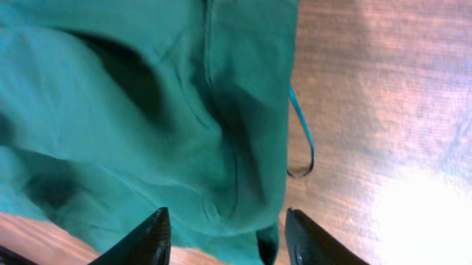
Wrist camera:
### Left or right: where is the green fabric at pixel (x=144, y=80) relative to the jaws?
Left.

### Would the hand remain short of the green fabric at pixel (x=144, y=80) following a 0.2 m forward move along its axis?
No.

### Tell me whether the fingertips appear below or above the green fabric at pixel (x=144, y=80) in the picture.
Below.

